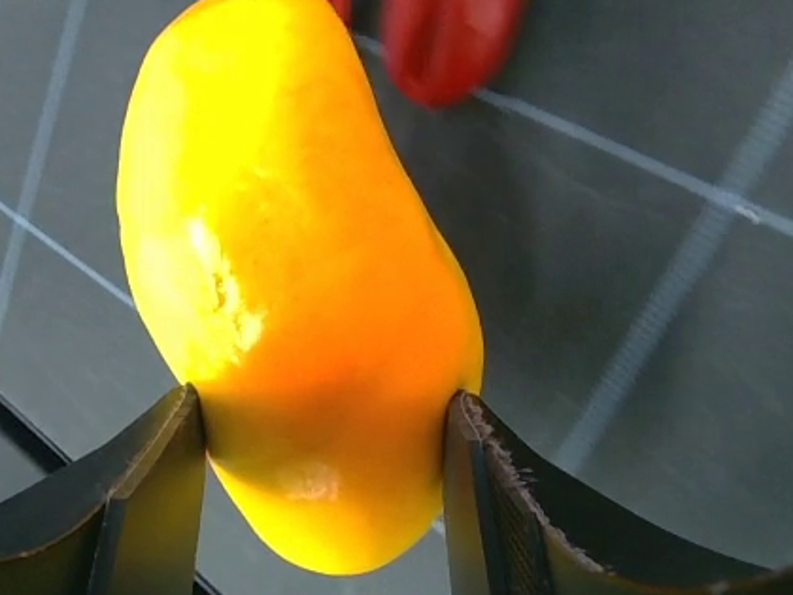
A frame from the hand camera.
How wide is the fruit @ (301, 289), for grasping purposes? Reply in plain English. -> In reality, the fruit @ (301, 289) is 5.5 cm wide.
